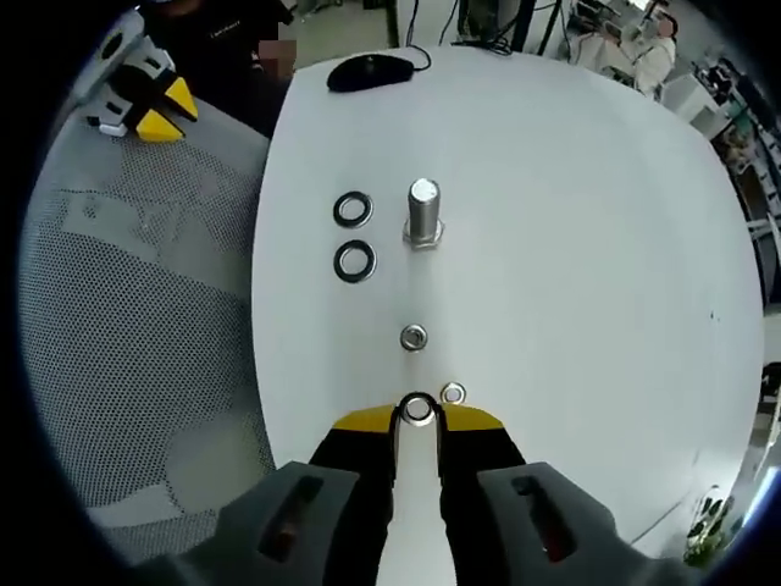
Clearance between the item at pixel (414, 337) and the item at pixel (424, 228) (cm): 5.6 cm
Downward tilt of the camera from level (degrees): 78°
